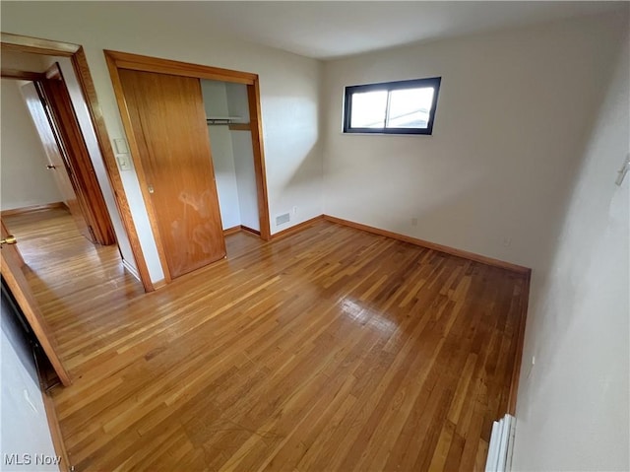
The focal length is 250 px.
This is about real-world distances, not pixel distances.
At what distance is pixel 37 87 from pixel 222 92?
1927 mm

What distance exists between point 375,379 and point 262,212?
253 centimetres

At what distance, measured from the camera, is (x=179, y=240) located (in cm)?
269

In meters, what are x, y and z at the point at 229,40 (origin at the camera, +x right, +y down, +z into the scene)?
(-0.85, -1.95, 2.52)

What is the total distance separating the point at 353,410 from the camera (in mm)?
1463

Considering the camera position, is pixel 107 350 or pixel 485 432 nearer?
pixel 485 432

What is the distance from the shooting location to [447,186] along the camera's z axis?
2.98 m

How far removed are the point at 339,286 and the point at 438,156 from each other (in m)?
1.91

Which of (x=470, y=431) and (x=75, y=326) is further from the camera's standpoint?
(x=75, y=326)

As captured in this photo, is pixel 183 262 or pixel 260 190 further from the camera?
pixel 260 190

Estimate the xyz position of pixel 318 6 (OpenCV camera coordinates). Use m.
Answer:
(0.02, -1.66, 1.83)

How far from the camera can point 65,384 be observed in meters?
1.60

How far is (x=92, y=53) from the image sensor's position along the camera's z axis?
1.81 m

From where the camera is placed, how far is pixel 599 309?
719 millimetres

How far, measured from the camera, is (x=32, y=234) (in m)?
3.86

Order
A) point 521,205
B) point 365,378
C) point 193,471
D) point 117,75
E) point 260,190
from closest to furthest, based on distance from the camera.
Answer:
point 193,471 → point 365,378 → point 117,75 → point 521,205 → point 260,190

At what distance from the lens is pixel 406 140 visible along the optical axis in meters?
3.12

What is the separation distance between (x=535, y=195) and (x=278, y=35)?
9.74ft

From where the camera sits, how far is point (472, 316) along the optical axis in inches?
84.5

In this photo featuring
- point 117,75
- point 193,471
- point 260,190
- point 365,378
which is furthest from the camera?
point 260,190

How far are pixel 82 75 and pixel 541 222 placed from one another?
4115 mm

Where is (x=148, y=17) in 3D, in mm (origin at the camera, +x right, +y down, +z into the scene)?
(-1299, -1701, 1960)

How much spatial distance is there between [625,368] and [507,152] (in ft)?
8.64
